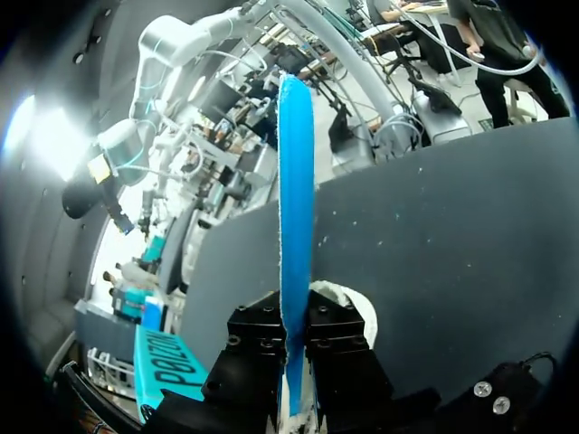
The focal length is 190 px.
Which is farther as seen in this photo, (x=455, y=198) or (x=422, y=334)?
(x=455, y=198)

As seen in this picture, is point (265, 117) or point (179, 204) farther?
point (179, 204)

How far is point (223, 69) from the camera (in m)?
3.481

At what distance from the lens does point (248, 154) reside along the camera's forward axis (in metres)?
1.967

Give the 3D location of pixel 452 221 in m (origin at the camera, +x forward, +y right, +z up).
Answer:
(0.135, 0.148, 0.000)

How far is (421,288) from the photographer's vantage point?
134mm

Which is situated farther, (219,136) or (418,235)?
(219,136)

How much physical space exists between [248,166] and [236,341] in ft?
6.542

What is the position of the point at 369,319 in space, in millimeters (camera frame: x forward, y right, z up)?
(142, 64, -84)

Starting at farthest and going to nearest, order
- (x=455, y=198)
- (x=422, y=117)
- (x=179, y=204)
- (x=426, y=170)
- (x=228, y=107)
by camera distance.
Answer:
(x=179, y=204)
(x=228, y=107)
(x=422, y=117)
(x=426, y=170)
(x=455, y=198)

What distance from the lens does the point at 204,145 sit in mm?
1825

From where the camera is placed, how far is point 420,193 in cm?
17.2

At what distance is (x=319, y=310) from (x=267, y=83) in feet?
13.344

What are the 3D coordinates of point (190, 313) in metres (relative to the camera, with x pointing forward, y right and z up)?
(0.466, -0.314, -0.273)

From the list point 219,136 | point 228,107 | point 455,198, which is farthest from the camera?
point 219,136

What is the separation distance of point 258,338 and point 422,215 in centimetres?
17.9

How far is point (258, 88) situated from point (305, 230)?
4.045 meters

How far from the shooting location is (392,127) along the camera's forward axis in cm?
80.3

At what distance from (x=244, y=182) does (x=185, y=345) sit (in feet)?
7.027

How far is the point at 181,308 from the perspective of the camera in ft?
3.455

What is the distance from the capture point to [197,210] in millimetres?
1187

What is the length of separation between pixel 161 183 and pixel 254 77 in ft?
11.636

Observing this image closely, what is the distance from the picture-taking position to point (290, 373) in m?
0.089
